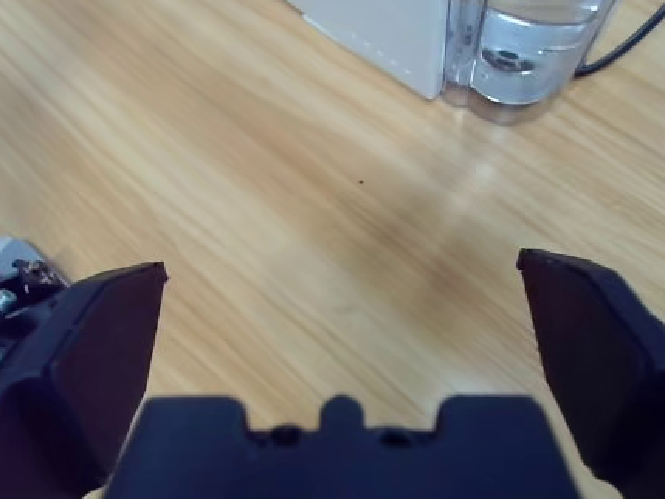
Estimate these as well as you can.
The range from the camera to pixel (413, 138) is 32.9 cm.
As far as I can tell, pixel (118, 197) is 36.2 cm from the camera.
Pixel (611, 402) appears at a camera distance of 7.9 cm.
Of pixel (17, 33) and pixel (397, 16), nearest the camera position is pixel (397, 16).
